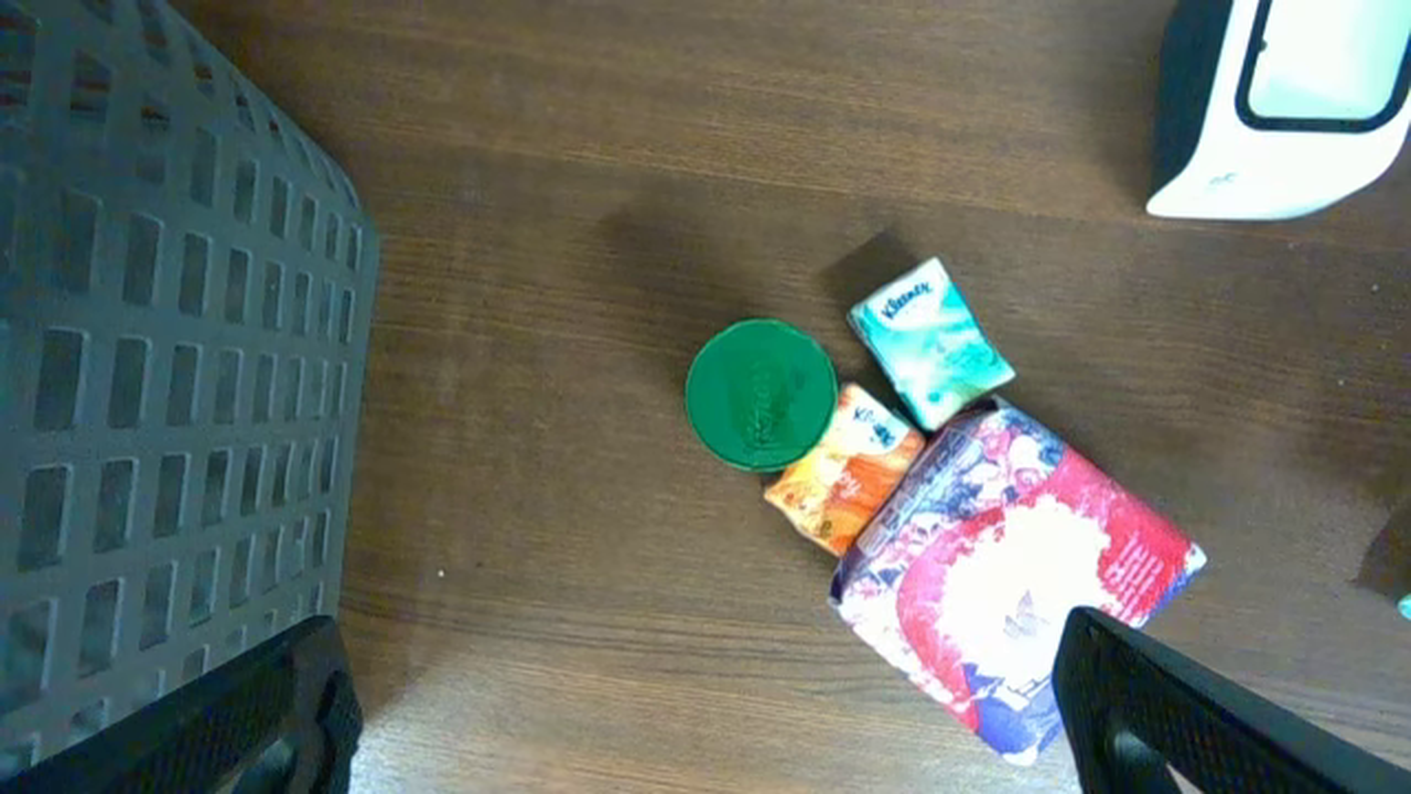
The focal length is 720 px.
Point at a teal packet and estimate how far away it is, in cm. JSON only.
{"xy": [913, 323], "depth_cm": 36.1}
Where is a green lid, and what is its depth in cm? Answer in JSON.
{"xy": [761, 382], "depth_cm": 31.0}
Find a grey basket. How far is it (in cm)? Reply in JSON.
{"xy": [188, 239], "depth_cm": 24.0}
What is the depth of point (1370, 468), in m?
0.381
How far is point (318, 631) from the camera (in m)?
0.089
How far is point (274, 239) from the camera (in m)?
0.292
